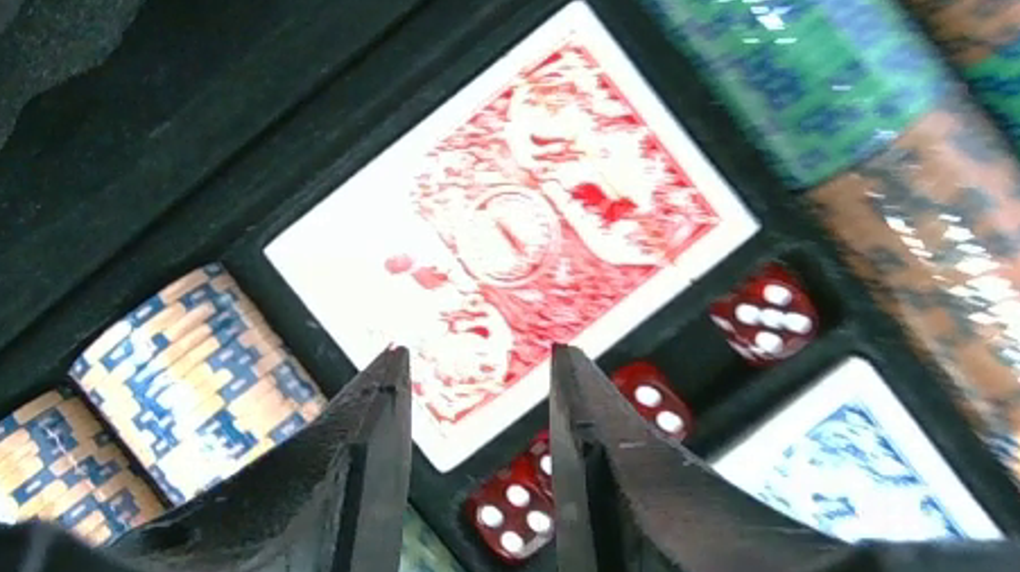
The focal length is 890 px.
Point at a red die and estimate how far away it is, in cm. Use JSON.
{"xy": [770, 315], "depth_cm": 19.8}
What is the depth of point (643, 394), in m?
0.20
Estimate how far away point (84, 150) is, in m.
0.16
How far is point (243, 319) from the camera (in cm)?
19.1
